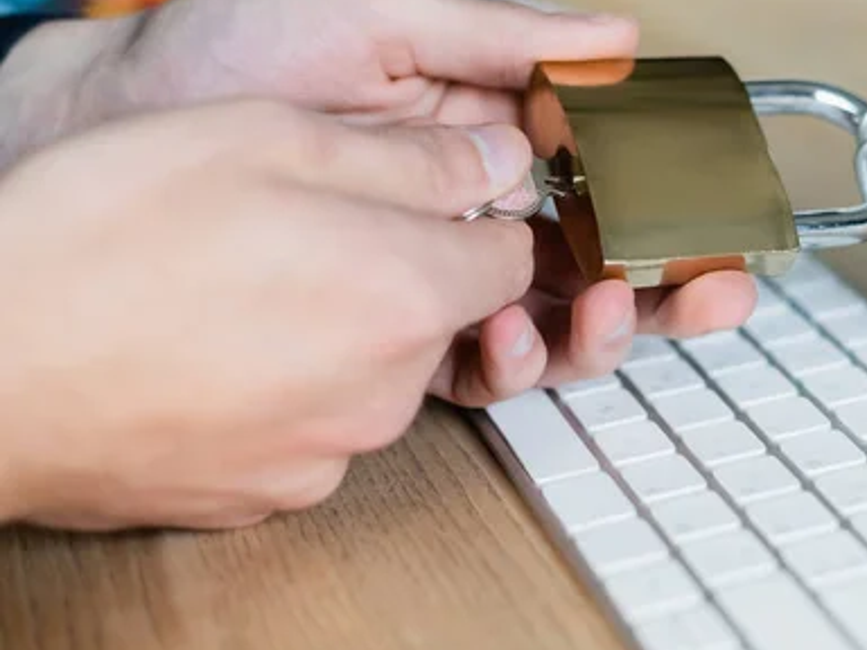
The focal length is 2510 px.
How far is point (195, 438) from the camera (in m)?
0.525
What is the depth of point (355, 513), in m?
0.554
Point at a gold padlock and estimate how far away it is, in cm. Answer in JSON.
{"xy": [660, 170], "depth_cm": 56.7}
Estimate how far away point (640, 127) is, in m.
0.578
